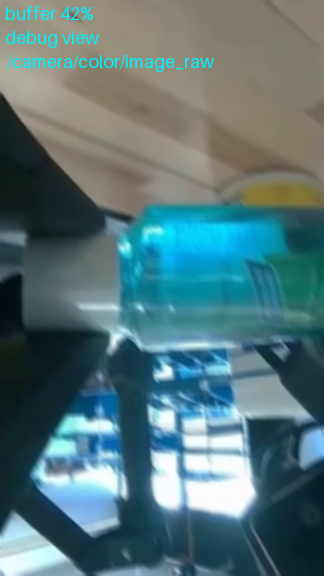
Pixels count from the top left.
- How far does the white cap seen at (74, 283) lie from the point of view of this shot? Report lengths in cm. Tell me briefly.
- The white cap seen at (74, 283) sits about 9.5 centimeters away.
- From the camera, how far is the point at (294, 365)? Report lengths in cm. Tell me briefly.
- 17.3 centimeters from the camera.
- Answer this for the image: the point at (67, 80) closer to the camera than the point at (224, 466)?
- yes
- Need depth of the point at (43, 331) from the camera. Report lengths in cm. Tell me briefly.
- That's 9.5 centimeters.
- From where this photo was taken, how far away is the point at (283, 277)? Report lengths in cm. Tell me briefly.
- About 10.3 centimeters from the camera.
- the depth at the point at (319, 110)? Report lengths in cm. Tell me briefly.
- I'd estimate 32.6 centimeters.
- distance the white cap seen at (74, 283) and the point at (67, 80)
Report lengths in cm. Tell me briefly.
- My estimate is 23.7 centimeters.
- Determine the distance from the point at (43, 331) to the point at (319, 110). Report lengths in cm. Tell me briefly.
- I get 30.4 centimeters.
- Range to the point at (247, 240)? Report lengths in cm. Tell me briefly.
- It's roughly 10.2 centimeters from the lens.
